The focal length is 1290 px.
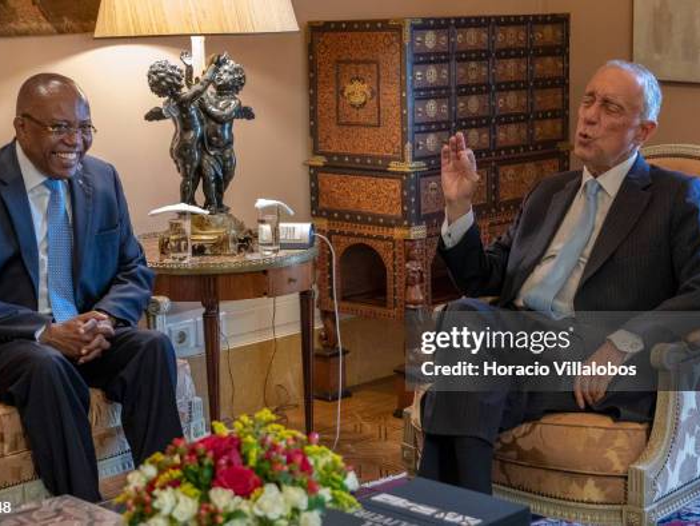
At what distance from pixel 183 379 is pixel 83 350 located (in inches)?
14.6

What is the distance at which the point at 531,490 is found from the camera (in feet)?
10.7

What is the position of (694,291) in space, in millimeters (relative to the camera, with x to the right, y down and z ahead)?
(858, 72, 3219)

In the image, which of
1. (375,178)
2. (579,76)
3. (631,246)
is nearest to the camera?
(631,246)

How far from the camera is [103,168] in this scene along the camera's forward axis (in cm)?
371

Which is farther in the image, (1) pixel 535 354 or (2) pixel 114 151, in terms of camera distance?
(2) pixel 114 151

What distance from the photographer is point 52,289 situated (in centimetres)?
351

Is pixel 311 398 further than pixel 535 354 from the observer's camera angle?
Yes

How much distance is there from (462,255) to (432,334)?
0.25 metres

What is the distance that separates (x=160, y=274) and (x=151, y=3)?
0.82 m

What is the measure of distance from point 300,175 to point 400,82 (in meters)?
0.62

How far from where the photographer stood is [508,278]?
141 inches

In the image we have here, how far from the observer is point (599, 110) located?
347 centimetres

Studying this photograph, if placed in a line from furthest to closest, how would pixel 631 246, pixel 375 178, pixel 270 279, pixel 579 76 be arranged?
pixel 579 76 → pixel 375 178 → pixel 270 279 → pixel 631 246

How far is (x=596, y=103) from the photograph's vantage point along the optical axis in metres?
3.48

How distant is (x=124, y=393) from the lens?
3433 mm

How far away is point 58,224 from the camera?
3.54 metres

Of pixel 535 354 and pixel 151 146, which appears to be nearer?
pixel 535 354

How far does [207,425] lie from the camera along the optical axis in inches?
172

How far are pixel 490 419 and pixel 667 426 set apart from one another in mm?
431

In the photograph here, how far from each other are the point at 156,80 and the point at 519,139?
1726mm

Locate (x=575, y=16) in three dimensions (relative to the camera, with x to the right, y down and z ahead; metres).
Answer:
(0.99, -1.08, 5.66)

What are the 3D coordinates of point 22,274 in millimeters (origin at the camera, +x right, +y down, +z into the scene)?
(-889, 31, 3470)
